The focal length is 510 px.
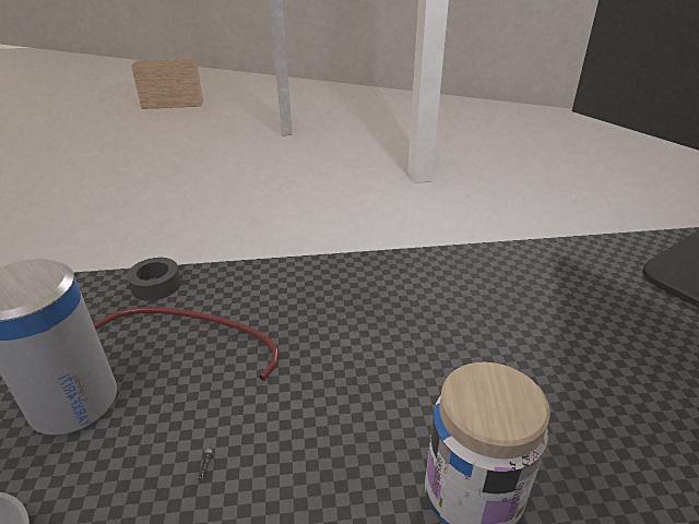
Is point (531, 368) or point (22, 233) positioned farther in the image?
point (22, 233)

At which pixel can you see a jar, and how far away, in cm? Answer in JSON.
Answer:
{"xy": [485, 444], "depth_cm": 27.1}

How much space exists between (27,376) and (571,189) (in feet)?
6.952

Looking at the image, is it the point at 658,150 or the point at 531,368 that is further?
the point at 658,150

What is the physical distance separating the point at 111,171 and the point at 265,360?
212.7cm

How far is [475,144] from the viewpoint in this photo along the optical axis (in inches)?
98.40

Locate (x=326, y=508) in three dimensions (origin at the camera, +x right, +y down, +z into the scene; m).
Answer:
(-0.016, 0.163, 0.341)

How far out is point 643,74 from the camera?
549 mm

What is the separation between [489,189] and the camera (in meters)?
2.108

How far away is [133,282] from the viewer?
515 millimetres

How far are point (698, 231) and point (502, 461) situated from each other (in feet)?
1.583

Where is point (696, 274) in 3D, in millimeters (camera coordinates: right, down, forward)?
(360, 13, 534)

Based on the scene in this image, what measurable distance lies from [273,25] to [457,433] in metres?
2.375

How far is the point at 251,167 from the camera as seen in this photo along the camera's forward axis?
2302 millimetres

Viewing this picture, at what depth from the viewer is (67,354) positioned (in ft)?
1.164

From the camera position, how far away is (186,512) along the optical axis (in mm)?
339

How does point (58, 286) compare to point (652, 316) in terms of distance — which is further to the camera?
point (652, 316)

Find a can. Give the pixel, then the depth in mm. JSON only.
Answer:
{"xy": [51, 348], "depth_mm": 345}

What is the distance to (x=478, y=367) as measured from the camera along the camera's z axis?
1.021 ft
